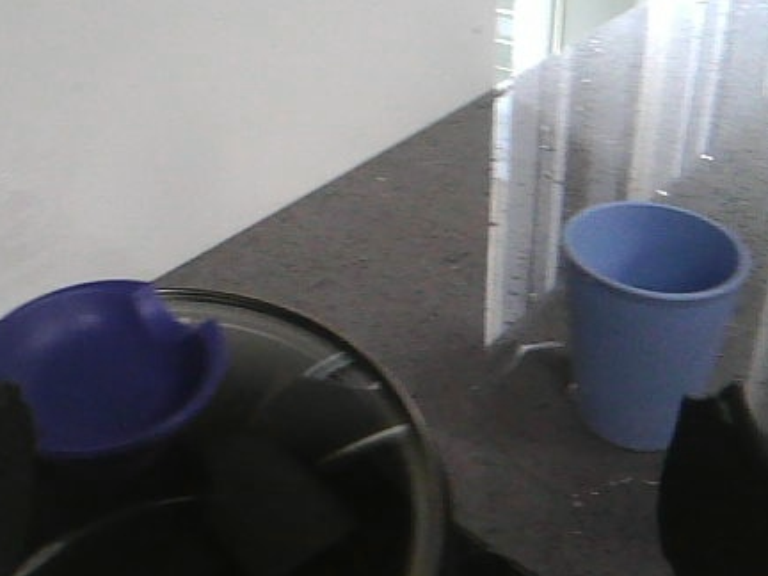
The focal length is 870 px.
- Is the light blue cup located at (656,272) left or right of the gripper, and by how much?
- 15.7 centimetres to the right
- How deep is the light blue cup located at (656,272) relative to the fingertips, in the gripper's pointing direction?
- 30.3 centimetres
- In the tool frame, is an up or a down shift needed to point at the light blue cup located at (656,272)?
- down
